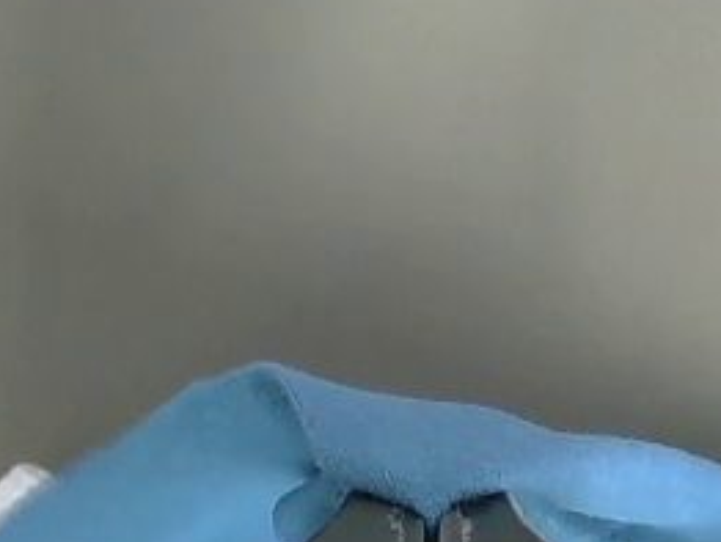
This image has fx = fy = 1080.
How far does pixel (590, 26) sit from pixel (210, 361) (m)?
0.149 meters
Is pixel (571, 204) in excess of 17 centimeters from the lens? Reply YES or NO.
YES
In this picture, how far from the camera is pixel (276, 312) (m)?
0.300 meters
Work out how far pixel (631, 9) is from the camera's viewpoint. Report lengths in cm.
32.3 centimeters
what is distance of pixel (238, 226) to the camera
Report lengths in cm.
29.9 centimeters
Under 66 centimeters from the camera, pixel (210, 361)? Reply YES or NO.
YES
